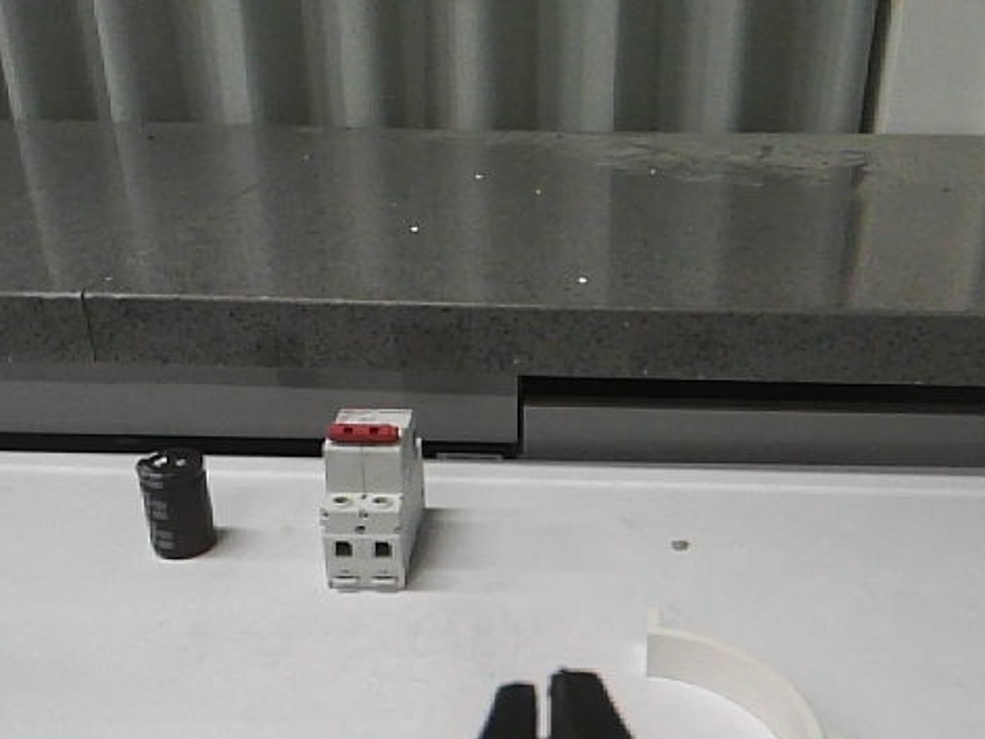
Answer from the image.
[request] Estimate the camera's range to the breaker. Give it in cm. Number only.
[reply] 45.1
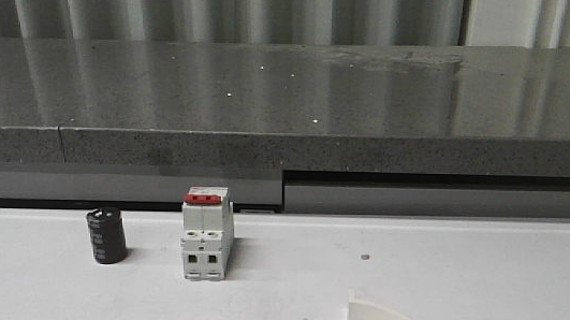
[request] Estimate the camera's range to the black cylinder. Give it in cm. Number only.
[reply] 47.9
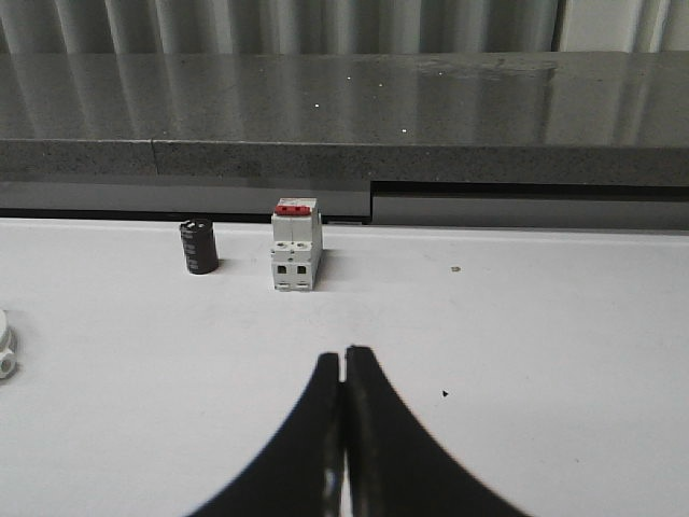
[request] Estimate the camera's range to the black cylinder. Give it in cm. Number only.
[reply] 48.5
